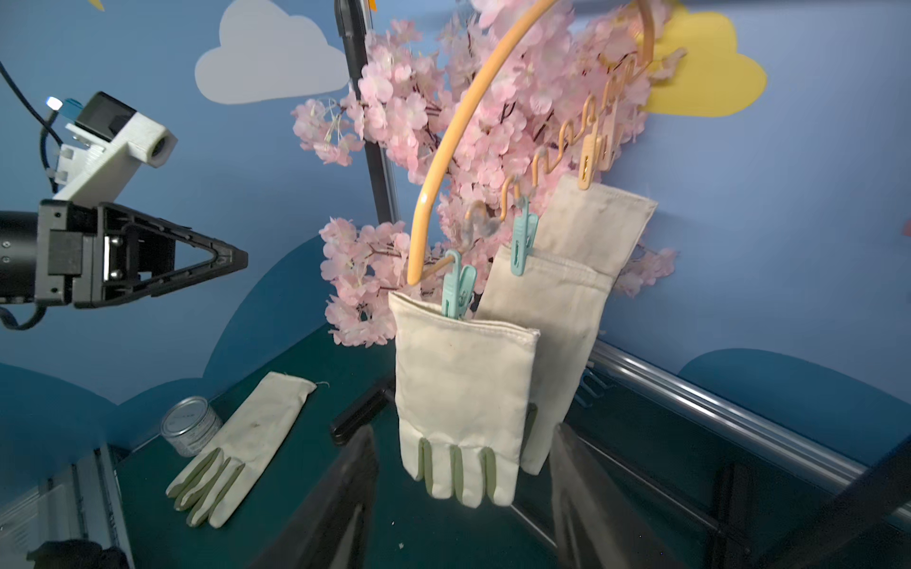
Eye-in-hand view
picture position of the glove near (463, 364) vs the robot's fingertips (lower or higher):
higher
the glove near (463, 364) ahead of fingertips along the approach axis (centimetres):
10
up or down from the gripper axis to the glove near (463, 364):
down
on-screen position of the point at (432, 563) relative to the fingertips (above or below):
below
